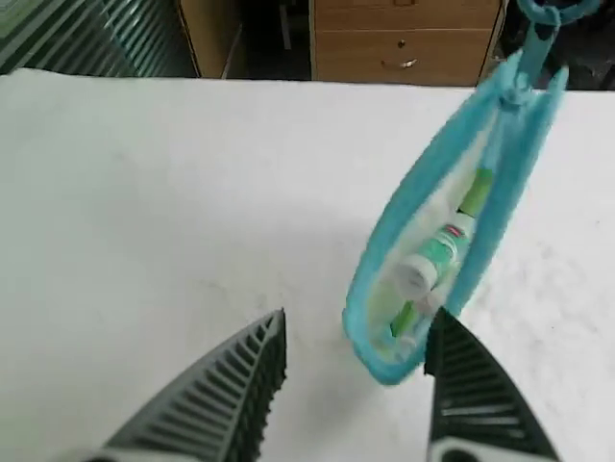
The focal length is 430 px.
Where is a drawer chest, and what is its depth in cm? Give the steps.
Location: (419, 42)
Edge pixels: (312, 42), (492, 42)
Apparent size = 492 - 312 = 180 px
Actual size ≈ 53.5 cm
Depth = focal length × actual size / apparent size = 430 × 53.5 / 180 = 127.8 cm
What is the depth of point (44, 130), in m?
0.516
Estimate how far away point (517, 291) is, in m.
0.350
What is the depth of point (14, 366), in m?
0.337
